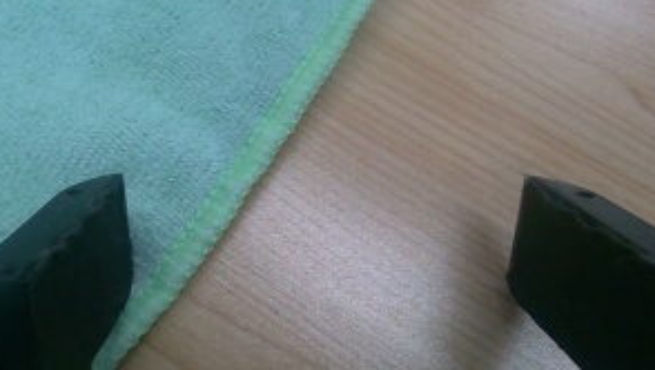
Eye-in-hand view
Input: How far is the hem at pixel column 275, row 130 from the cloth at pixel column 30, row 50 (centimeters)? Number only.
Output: 5.7
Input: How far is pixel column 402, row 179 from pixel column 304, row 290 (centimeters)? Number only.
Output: 3.4
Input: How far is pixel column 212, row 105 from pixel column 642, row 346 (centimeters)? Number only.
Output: 8.7
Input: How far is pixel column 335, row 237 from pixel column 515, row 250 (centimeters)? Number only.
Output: 3.5
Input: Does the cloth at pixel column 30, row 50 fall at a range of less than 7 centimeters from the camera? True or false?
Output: False
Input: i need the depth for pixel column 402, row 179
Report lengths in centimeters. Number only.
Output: 11.3
